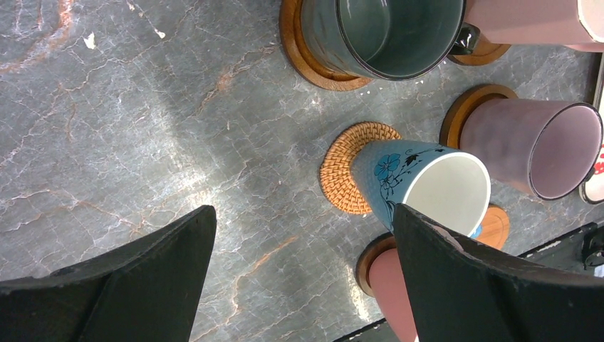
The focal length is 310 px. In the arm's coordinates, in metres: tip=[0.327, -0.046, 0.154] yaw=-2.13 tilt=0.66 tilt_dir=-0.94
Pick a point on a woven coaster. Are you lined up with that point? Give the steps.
Woven coaster: pixel (338, 185)
Where the gripper would land if lowered straight down: (259, 150)
Gap right in the picture ≈ 0.078 m
Gap up in the picture ≈ -0.042 m
Picture right, in the arm's axes = (cos(yaw), sin(yaw)) = (cos(-2.13), sin(-2.13)) = (-0.531, -0.848)
Picture up, in the arm's axes = (-sin(yaw), cos(yaw)) = (0.848, -0.531)
Move = gap right · picture right + gap up · picture up = 0.078 · (-0.531, -0.848) + (-0.042) · (0.848, -0.531) = (-0.077, -0.044) m
New position = tip + move = (0.327, -0.046) + (-0.077, -0.044) = (0.250, -0.090) m
Length of the move = √((-0.077)² + (-0.044)²) = 0.089 m
Lined up (within 0.02 m)? 0.089 ≥ 0.02, so no
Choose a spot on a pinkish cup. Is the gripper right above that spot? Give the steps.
Pinkish cup: pixel (514, 21)
Where the gripper would land if lowered straight down: (259, 150)
Gap right in the picture ≈ 0.189 m
Gap up in the picture ≈ 0.104 m
Picture right, in the arm's axes = (cos(yaw), sin(yaw)) = (cos(-2.13), sin(-2.13)) = (-0.531, -0.848)
Picture up, in the arm's axes = (-sin(yaw), cos(yaw)) = (0.848, -0.531)
Move = gap right · picture right + gap up · picture up = 0.189 · (-0.531, -0.848) + 0.104 · (0.848, -0.531) = (-0.012, -0.215) m
New position = tip + move = (0.327, -0.046) + (-0.012, -0.215) = (0.315, -0.261) m
Length of the move = √((-0.012)² + (-0.215)²) = 0.215 m
Lined up (within 0.02 m)? 0.215 ≥ 0.02, so no
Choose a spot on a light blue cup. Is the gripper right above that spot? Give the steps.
Light blue cup: pixel (451, 196)
Where the gripper would land if lowered straight down: (259, 150)
Gap right in the picture ≈ 0.141 m
Gap up in the picture ≈ -0.030 m
Picture right, in the arm's axes = (cos(yaw), sin(yaw)) = (cos(-2.13), sin(-2.13)) = (-0.531, -0.848)
Picture up, in the arm's axes = (-sin(yaw), cos(yaw)) = (0.848, -0.531)
Move = gap right · picture right + gap up · picture up = 0.141 · (-0.531, -0.848) + (-0.030) · (0.848, -0.531) = (-0.100, -0.104) m
New position = tip + move = (0.327, -0.046) + (-0.100, -0.104) = (0.227, -0.150) m
Length of the move = √((-0.100)² + (-0.104)²) = 0.144 m
Lined up (within 0.02 m)? 0.144 ≥ 0.02, so no
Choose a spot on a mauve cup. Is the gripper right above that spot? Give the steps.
Mauve cup: pixel (533, 138)
Where the gripper would land if lowered straight down: (259, 150)
Gap right in the picture ≈ 0.217 m
Gap up in the picture ≈ 0.014 m
Picture right, in the arm's axes = (cos(yaw), sin(yaw)) = (cos(-2.13), sin(-2.13)) = (-0.531, -0.848)
Picture up, in the arm's axes = (-sin(yaw), cos(yaw)) = (0.848, -0.531)
Move = gap right · picture right + gap up · picture up = 0.217 · (-0.531, -0.848) + 0.014 · (0.848, -0.531) = (-0.103, -0.191) m
New position = tip + move = (0.327, -0.046) + (-0.103, -0.191) = (0.224, -0.237) m
Length of the move = √((-0.103)² + (-0.191)²) = 0.217 m
Lined up (within 0.02 m)? 0.217 ≥ 0.02, so no
